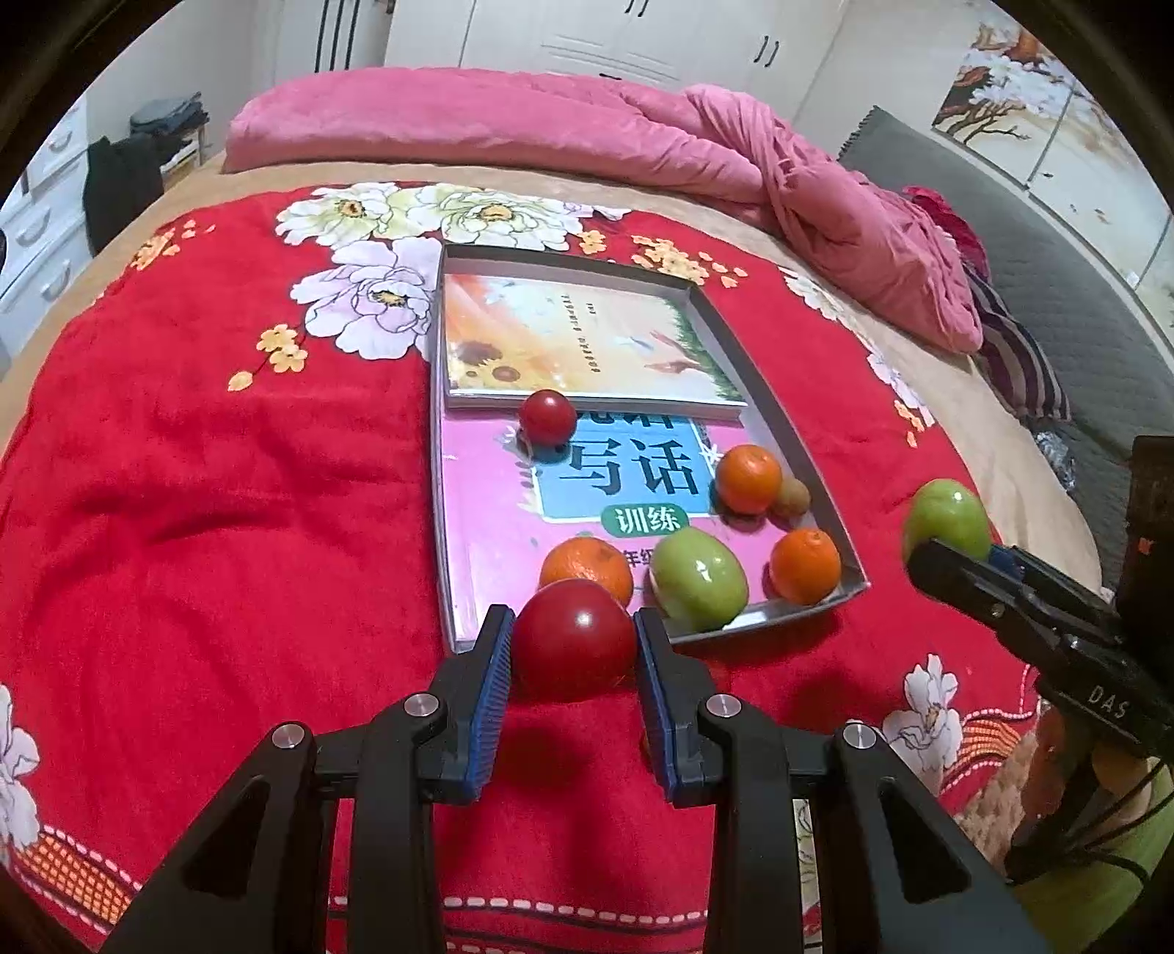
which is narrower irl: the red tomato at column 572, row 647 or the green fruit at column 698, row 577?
the red tomato
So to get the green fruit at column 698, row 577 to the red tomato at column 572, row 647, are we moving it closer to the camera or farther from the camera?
closer
